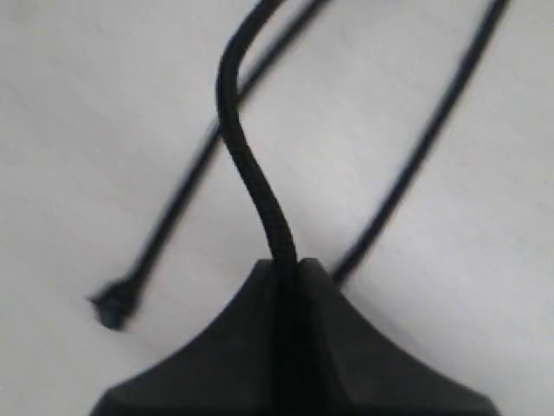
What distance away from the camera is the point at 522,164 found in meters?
0.20

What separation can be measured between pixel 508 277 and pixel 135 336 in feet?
0.59

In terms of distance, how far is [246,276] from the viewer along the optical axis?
0.21m

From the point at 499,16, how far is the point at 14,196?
0.26m

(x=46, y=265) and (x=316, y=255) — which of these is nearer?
(x=316, y=255)

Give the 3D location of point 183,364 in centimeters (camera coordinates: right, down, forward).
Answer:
(-1.4, 2.6, 6.5)

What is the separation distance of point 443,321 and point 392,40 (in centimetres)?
13.4

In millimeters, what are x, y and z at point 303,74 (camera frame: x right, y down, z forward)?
(14, -58, 213)

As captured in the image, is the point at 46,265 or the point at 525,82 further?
the point at 46,265

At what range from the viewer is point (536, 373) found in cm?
18.7

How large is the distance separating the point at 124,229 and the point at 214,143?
0.07 meters

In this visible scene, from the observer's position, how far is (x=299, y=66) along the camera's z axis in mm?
214

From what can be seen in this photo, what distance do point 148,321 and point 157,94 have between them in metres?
0.12

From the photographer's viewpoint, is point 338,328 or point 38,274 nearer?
point 338,328

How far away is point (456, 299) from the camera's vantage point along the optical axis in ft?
0.64

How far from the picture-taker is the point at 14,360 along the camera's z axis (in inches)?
8.96

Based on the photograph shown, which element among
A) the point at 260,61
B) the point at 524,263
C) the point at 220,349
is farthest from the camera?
the point at 260,61

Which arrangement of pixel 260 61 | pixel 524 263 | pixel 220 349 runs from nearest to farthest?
1. pixel 220 349
2. pixel 524 263
3. pixel 260 61

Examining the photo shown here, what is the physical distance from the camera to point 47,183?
0.23 metres

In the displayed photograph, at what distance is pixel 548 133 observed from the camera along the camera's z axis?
195 millimetres

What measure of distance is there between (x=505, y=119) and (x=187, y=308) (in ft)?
0.58

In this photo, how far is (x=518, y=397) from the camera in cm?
18.8

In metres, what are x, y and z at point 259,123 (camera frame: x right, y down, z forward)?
(-0.009, -0.034, 0.215)
